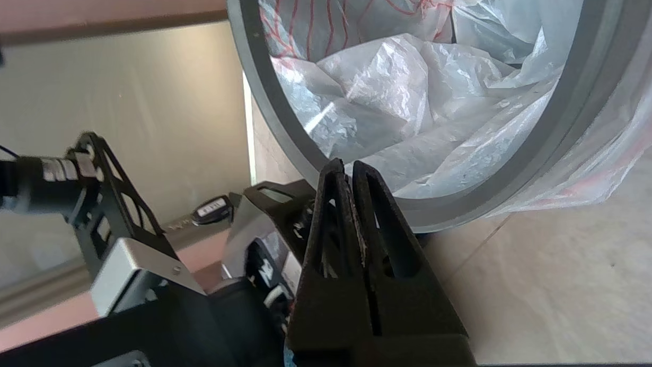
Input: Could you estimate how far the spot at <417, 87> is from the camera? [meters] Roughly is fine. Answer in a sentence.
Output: The distance between the lens and the spot at <417, 87> is 0.28m.
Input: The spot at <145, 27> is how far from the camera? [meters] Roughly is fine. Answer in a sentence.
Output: From where the picture was taken, the spot at <145, 27> is about 0.62m away.
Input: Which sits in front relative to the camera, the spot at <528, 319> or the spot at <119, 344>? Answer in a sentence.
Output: Between the spot at <119, 344> and the spot at <528, 319>, the nearer to the camera turns out to be the spot at <119, 344>.
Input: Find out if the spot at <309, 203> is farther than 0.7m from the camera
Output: no
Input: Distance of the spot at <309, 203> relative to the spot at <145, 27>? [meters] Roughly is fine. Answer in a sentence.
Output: The straight-line distance between the spot at <145, 27> and the spot at <309, 203> is 0.45m.
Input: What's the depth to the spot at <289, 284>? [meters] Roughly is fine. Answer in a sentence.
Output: The estimated depth of the spot at <289, 284> from the camera is 0.53m.
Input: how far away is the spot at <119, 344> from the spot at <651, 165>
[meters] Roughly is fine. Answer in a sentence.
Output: The actual distance between the spot at <651, 165> and the spot at <119, 344> is close to 0.58m.
